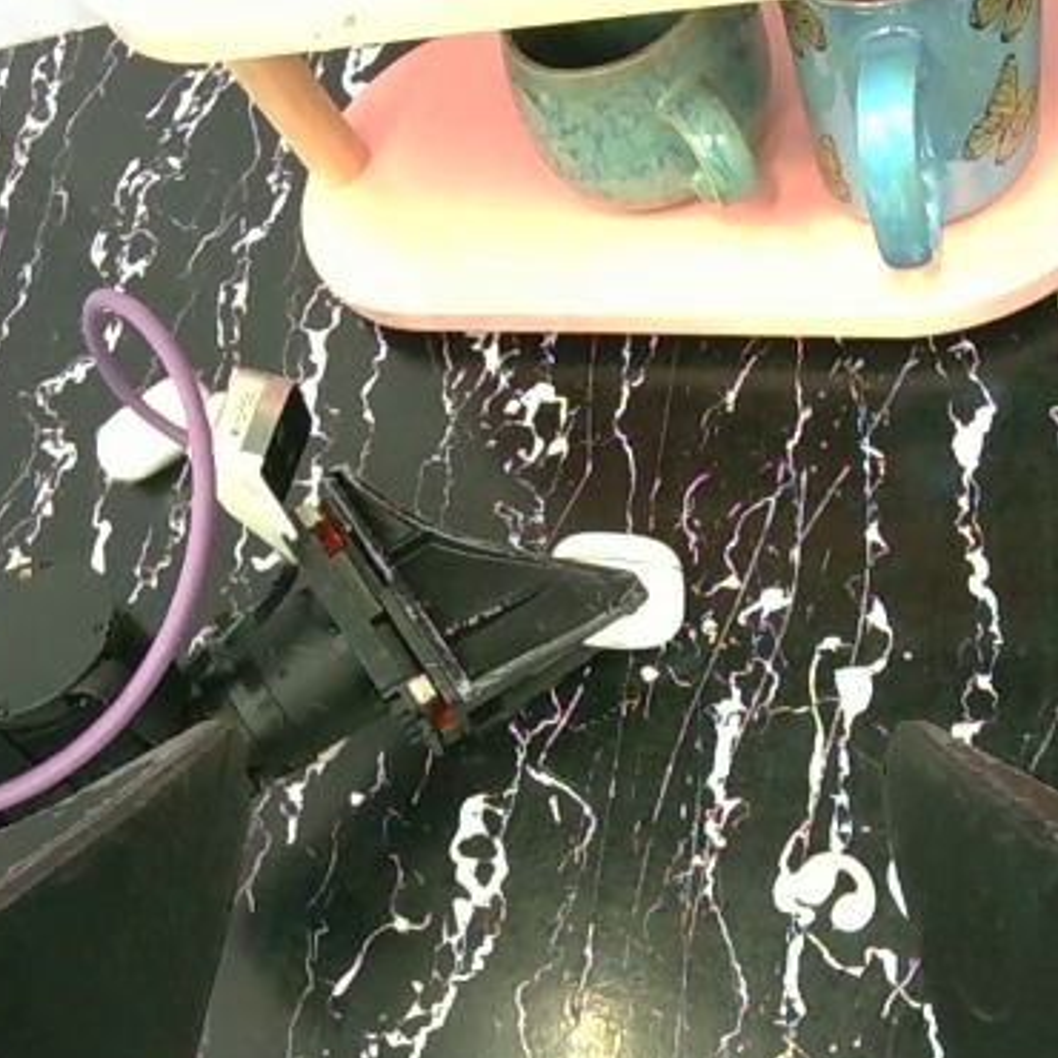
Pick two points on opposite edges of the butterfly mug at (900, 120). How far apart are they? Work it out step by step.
Actual size ~ 7.8 cm
Edges: (815, 144), (1036, 84)
Apparent size = sqrt((1036 - 815)**2 + (144 - 84)**2) = 229 px
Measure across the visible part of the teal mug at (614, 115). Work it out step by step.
Actual size ~ 9.7 cm
Edges: (526, 125), (765, 100)
Apparent size = sqrt((765 - 526)**2 + (125 - 100)**2) = 240 px
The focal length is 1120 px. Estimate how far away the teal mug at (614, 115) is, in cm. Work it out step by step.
Distance = focal length * actual size / apparent size = 1120 * 9.7 / 240 = 45.3 cm
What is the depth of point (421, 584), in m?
0.403
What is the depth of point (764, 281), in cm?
46.1
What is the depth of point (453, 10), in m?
0.344
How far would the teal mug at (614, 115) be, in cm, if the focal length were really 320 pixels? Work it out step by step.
Distance = focal length * actual size / apparent size = 320 * 9.7 / 240 = 12.9 cm
